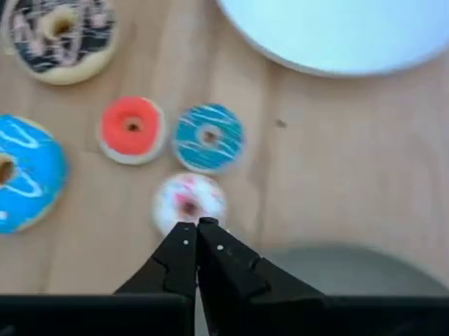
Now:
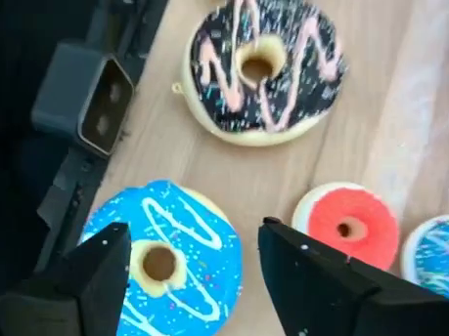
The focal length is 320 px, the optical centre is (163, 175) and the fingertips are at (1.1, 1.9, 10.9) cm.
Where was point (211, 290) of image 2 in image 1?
[31, 175]
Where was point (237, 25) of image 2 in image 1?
[40, 0]
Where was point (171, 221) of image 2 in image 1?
[3, 136]
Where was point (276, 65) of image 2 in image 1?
[71, 24]
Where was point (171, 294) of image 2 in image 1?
[7, 185]
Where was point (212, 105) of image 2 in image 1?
[25, 54]
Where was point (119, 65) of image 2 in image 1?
out of view
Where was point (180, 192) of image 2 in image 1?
[10, 117]
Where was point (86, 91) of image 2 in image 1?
out of view
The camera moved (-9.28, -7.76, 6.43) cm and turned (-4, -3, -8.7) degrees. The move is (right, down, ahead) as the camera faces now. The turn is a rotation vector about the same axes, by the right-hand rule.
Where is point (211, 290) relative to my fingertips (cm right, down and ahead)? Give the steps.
Same point in image 1: (31, 175)
Lens distortion: small
Without the rotation = (31, 175) rotated by (4, 3, 8.7) degrees = (53, 134)
Disparity in x = 53 - 211 = -158 px
Pixels from centre = 53 - 163 = -110 px
Depth = (focal length * move right - pixels from centre * move ahead) / disparity = (320 * (-9.28) - (-110) * 6.43) / (-158) = (-2969.6 - (-707.3)) / (-158) = -2262.3 / (-158) = 14.3 cm
Right of the camera = (x - centre x) * depth / focal length = (211 - 163) * 14.3 / 320 = 2.1 cm
Down from the camera = (y - centre y) * depth / focal length = (290 - 175) * 14.3 / 320 = 5.1 cm
From the fingertips = (right, down, depth) - fingertips = (2.1, 5.1, 14.3) - (1.1, 1.9, 10.9) = (1.0, 3.2, 3.4) cm
Would the fingertips close on that exact spot? no
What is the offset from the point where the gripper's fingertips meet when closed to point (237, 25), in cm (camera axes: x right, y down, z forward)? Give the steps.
Same point in image 1: (40, 0)
Lens distortion: small
Without the rotation = (40, 0) rotated by (4, 3, 8.7) degrees = (84, -43)
Disparity in x = 84 - 237 = -153 px
Pixels from centre = 84 - 163 = -79 px
Depth = (focal length * move right - pixels from centre * move ahead) / disparity = (320 * (-9.28) - (-79) * 6.43) / (-153) = (-2969.6 - (-507.97)) / (-153) = -2461.63 / (-153) = 16.1 cm
Right of the camera = (x - centre x) * depth / focal length = (237 - 163) * 16.1 / 320 = 3.7 cm
Down from the camera = (y - centre y) * depth / focal length = (25 - 175) * 16.1 / 320 = -7.5 cm
From the fingertips = (right, down, depth) - fingertips = (3.7, -7.5, 16.1) - (1.1, 1.9, 10.9) = (2.6, -9.4, 5.2) cm
Would the fingertips close on that exact spot? no
